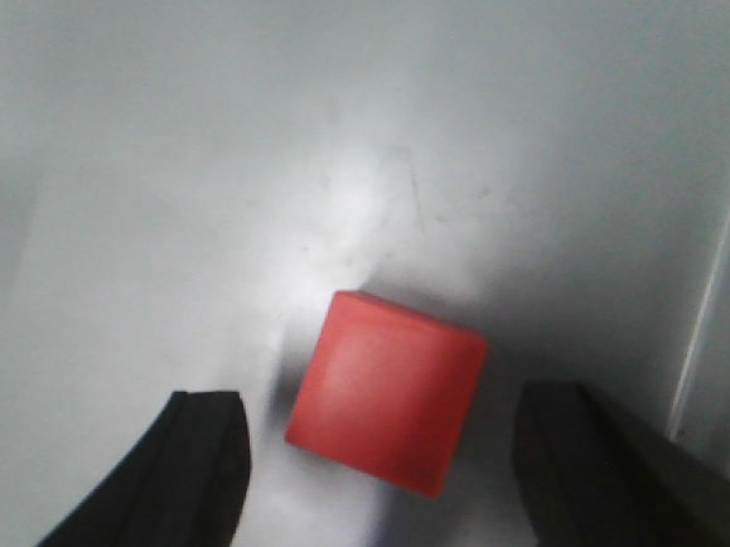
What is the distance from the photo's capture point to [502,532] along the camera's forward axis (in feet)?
0.543

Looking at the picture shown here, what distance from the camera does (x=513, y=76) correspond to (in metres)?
0.164

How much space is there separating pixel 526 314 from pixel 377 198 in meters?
0.051

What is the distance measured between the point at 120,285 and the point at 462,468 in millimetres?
113

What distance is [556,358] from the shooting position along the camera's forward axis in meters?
0.163

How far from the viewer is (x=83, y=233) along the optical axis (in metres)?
0.193

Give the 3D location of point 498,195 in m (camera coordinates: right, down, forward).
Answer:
(0.036, -0.021, 0.165)

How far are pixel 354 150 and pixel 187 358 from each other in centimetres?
7.8

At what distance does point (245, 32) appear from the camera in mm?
179

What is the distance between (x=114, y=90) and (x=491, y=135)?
11.6 centimetres

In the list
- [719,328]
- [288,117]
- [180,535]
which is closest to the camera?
[180,535]

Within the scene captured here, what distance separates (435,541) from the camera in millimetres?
169

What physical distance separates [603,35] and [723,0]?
0.099ft

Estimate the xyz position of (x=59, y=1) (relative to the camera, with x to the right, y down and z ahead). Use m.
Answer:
(-0.094, -0.084, 0.192)

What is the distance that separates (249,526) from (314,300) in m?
0.066

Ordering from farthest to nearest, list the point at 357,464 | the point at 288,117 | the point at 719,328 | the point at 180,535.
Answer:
1. the point at 288,117
2. the point at 719,328
3. the point at 357,464
4. the point at 180,535

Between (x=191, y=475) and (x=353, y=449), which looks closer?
(x=191, y=475)

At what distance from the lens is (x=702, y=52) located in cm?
15.7

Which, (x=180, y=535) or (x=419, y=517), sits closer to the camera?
(x=180, y=535)

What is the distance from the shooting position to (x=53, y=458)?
7.50 inches

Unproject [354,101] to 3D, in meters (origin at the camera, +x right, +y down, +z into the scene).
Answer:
(-0.003, -0.048, 0.171)

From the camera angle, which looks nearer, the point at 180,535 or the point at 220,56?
the point at 180,535

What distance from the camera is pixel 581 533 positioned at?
7.9 centimetres
